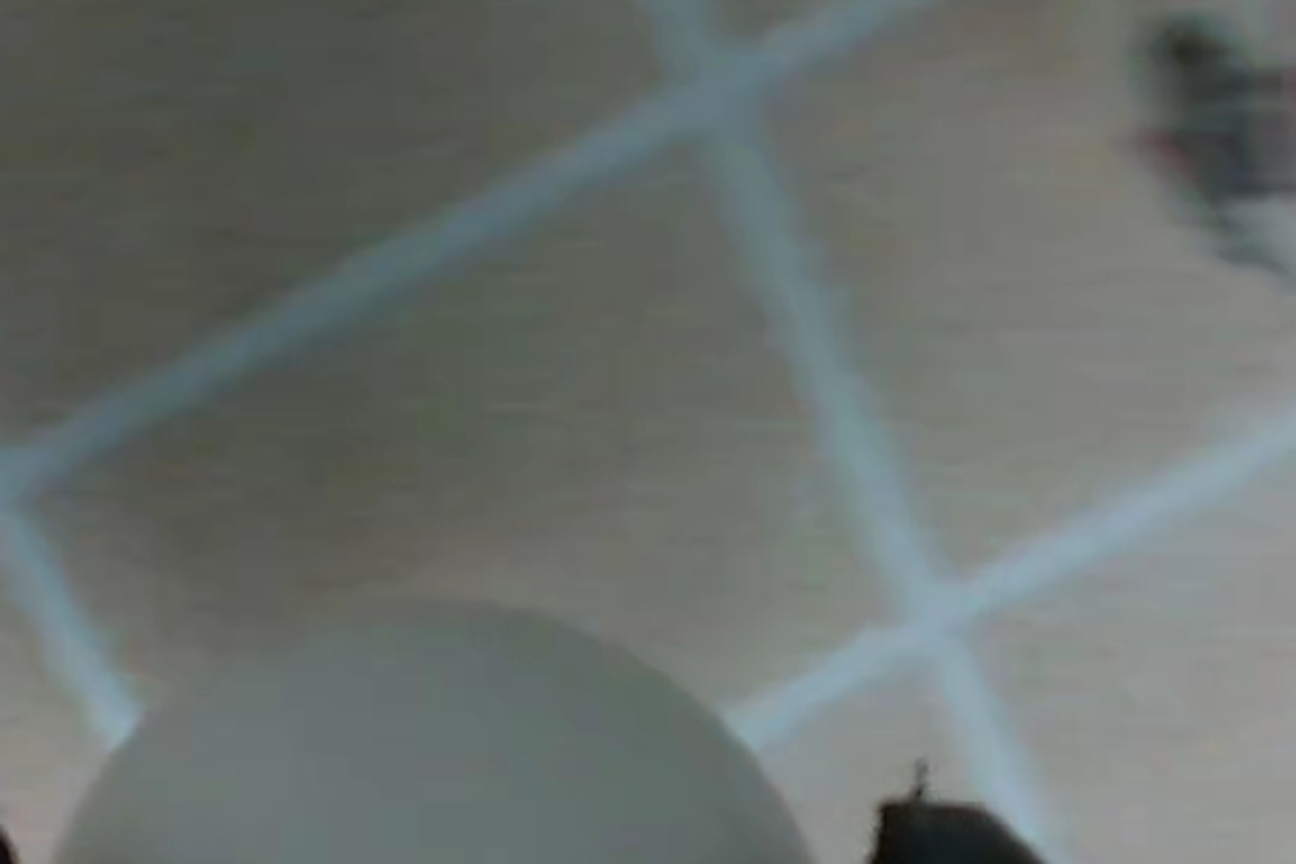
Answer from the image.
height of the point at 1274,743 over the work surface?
Approximately 0.0 inches.
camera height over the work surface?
Approximately 5.6 inches.
